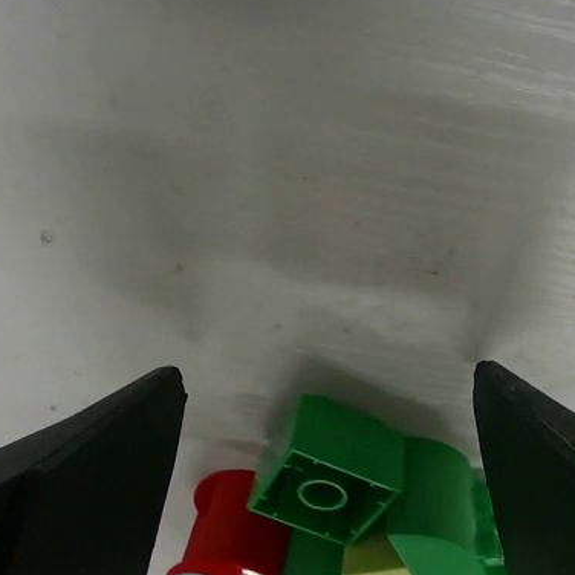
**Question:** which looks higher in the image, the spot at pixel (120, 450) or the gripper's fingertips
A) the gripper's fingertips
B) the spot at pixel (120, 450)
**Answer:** A

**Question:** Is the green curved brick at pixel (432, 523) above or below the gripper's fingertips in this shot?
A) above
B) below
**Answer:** B

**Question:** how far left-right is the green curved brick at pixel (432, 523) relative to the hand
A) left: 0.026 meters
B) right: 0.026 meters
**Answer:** B

